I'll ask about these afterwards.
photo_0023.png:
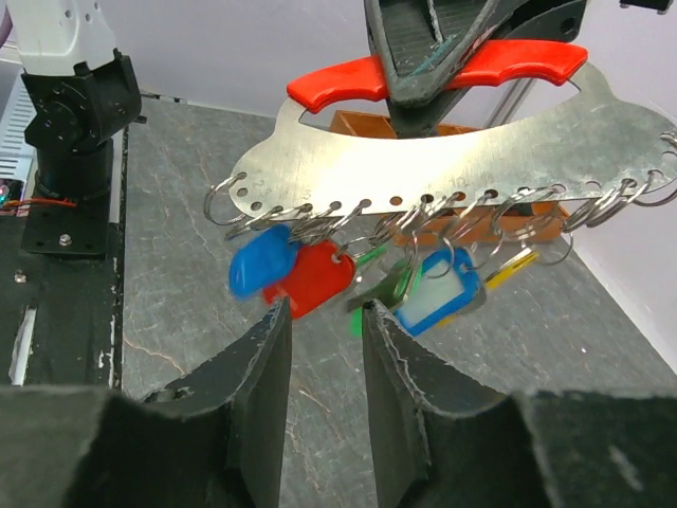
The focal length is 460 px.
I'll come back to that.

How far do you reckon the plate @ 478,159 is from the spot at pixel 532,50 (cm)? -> 6.0 cm
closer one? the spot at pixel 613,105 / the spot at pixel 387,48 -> the spot at pixel 613,105
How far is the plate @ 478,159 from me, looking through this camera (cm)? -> 15.2 cm
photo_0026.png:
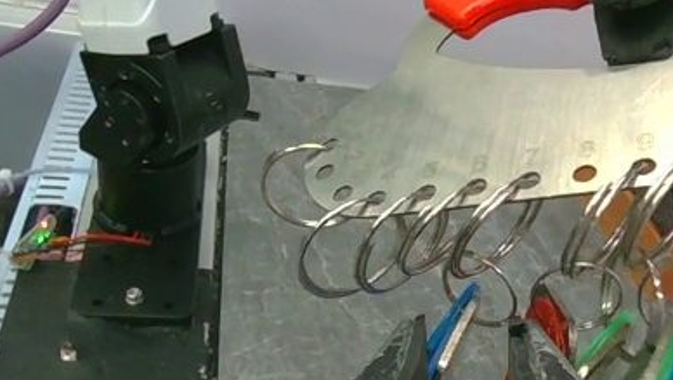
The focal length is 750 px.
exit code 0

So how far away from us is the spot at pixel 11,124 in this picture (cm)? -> 62.3 cm
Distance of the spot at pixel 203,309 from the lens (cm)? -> 50.1 cm
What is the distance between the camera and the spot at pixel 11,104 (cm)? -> 64.2 cm
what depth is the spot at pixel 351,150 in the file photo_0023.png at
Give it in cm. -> 16.4 cm
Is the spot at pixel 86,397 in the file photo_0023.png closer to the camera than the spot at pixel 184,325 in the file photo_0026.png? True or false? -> true
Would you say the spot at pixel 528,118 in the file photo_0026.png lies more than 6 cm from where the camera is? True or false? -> true
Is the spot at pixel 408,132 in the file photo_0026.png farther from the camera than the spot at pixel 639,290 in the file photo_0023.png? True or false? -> false
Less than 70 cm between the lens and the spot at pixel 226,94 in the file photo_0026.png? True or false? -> true
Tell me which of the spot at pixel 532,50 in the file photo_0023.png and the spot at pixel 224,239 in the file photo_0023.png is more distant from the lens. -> the spot at pixel 224,239 in the file photo_0023.png
